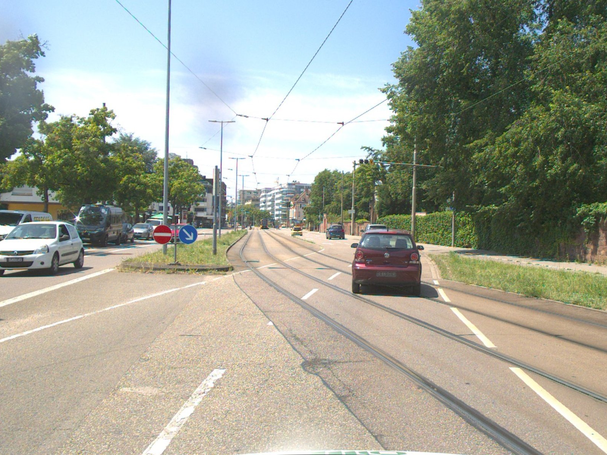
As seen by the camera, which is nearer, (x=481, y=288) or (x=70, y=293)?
(x=70, y=293)

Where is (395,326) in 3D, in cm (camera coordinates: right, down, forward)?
(141, 145, 938)

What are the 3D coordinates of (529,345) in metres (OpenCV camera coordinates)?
(2.95, 1.47, 7.92)

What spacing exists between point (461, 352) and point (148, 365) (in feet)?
12.1

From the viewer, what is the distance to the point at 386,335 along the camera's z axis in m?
8.59

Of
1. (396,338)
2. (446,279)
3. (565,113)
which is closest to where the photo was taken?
(396,338)

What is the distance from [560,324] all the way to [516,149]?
62.6 feet

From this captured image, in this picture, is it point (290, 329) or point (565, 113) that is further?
point (565, 113)

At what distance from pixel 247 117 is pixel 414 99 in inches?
518

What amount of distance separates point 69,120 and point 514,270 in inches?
1515

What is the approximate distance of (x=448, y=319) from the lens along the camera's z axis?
1008 centimetres

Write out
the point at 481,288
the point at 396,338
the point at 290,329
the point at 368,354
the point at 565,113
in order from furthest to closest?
the point at 565,113
the point at 481,288
the point at 290,329
the point at 396,338
the point at 368,354

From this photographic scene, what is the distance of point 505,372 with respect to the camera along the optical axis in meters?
6.44

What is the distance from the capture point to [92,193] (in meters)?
47.2

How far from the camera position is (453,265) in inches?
886

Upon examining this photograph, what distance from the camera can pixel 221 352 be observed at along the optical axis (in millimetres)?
7229

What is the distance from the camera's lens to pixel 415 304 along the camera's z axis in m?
11.9

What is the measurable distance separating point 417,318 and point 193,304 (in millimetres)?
4182

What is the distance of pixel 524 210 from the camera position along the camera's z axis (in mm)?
29643

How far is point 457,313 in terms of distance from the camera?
10848 millimetres

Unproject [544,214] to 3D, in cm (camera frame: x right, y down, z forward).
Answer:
(1175, -61, 2943)

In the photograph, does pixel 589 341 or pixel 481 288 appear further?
pixel 481 288

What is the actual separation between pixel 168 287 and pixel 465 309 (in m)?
6.80
